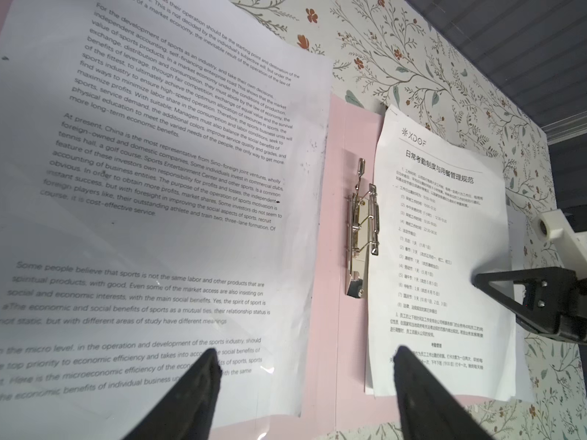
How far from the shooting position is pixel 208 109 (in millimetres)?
199

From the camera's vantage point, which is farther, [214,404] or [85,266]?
[85,266]

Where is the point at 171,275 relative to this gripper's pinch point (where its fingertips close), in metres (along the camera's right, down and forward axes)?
(-0.084, -0.016, 0.075)

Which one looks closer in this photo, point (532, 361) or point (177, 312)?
point (177, 312)

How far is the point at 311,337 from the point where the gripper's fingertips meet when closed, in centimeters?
12.2

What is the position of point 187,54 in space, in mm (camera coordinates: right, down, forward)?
(-82, -121, 198)

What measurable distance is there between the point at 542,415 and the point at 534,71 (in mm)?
625

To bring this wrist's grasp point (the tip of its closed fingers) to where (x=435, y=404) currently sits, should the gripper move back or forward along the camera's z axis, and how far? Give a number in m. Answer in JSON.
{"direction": "back", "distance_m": 0.030}

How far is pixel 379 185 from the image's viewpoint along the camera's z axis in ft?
0.906

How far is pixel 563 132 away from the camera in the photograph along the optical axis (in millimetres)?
630

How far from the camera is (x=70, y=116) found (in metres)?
0.158

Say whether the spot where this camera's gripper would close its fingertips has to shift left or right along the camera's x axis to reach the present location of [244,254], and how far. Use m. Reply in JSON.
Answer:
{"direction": "left", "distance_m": 0.041}

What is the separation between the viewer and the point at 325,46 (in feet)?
0.909

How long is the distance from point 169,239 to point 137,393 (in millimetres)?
86

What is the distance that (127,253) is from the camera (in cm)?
15.9

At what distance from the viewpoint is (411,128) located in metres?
0.329

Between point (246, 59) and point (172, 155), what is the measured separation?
109 mm

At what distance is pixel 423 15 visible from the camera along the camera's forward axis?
1.332 ft

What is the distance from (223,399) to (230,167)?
0.155m

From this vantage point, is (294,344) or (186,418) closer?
(186,418)

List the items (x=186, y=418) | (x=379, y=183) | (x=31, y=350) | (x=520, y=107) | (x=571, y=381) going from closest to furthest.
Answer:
(x=186, y=418) → (x=31, y=350) → (x=379, y=183) → (x=571, y=381) → (x=520, y=107)

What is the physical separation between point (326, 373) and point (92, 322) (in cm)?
17.0

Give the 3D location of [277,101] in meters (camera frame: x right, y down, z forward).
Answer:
(-0.014, -0.103, 0.231)

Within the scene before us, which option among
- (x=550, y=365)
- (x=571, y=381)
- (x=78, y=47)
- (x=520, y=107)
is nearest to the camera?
(x=78, y=47)

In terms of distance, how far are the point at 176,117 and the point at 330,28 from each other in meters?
0.213

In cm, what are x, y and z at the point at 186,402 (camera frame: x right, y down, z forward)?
(-3.0, 4.8, 7.1)

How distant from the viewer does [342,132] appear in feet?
0.865
